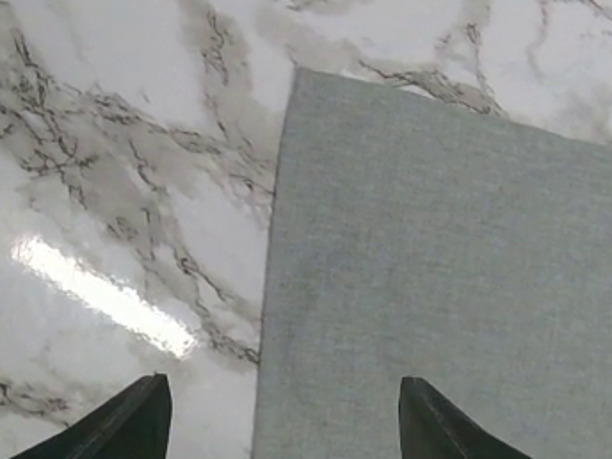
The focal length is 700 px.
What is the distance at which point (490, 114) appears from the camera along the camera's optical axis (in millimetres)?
442

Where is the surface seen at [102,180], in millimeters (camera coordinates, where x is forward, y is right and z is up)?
(371, -107, 25)

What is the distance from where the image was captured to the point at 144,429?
0.126 metres

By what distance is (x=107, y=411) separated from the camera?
121mm

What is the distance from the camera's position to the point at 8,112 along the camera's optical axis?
14.38 inches

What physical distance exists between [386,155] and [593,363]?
18.4 cm

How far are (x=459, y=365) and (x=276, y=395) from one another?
11.2 cm

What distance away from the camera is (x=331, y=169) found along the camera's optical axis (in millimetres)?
406

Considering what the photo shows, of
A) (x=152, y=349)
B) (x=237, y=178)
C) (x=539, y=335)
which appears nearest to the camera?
(x=152, y=349)

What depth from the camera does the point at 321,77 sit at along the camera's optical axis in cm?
41.6

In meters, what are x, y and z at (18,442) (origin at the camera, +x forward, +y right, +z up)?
(0.334, -0.142, -0.105)

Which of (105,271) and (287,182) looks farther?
(287,182)

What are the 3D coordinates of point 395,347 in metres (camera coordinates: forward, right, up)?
(0.396, 0.052, -0.068)

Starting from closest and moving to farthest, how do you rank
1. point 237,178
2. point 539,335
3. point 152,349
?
1. point 152,349
2. point 237,178
3. point 539,335

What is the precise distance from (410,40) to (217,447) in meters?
0.266

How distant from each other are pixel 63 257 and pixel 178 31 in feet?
0.460

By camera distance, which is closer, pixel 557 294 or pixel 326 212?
pixel 326 212

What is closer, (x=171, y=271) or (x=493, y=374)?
(x=171, y=271)

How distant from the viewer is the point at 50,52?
0.377 m

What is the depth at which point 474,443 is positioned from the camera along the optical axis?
0.334 ft

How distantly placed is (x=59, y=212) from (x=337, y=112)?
165 mm

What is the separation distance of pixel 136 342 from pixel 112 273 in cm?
3.8

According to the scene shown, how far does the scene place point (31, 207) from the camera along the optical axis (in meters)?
0.358
